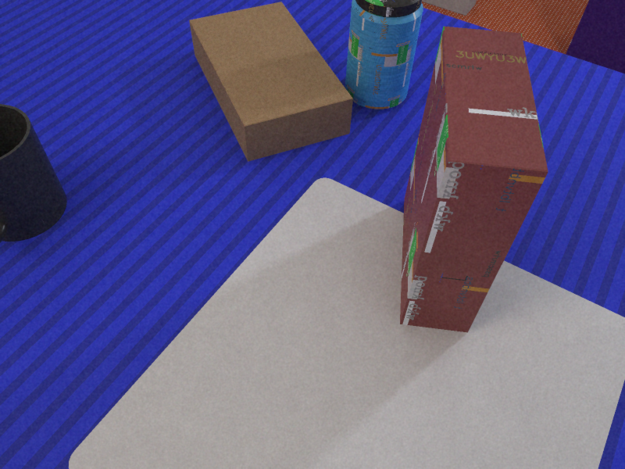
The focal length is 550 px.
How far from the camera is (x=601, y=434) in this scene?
44.9 centimetres

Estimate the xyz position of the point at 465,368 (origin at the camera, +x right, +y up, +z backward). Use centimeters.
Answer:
(13.4, -11.7, -48.2)

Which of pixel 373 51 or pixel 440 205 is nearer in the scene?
pixel 440 205

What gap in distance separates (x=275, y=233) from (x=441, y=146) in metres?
0.237

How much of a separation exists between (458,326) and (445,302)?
42 mm

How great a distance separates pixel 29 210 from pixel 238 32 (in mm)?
342

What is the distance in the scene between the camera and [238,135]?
64.1 centimetres

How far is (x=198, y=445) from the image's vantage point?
17.20 inches

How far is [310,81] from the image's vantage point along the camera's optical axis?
64.5 centimetres

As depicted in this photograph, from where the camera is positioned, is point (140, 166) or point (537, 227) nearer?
point (537, 227)

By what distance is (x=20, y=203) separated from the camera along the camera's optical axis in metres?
0.527

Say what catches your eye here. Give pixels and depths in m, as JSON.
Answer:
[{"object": "box", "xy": [270, 80], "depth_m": 0.645}]

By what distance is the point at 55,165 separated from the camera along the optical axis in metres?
0.627

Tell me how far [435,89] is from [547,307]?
237 mm

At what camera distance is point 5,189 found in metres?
0.507

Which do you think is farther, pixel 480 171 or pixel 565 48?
pixel 565 48

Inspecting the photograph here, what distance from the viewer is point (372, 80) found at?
0.659 metres

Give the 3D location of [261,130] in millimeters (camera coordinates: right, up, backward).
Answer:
(-57, 114, -609)
